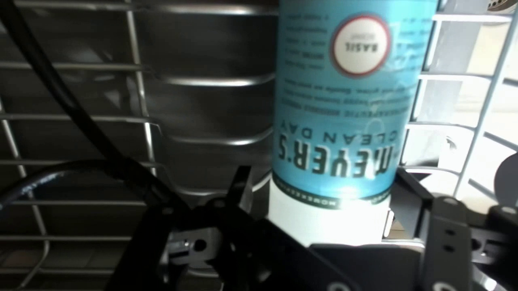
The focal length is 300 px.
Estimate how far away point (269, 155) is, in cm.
19.6
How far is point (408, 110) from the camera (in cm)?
12.8
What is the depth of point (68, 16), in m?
0.162
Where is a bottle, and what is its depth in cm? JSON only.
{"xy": [340, 113], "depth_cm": 11.8}
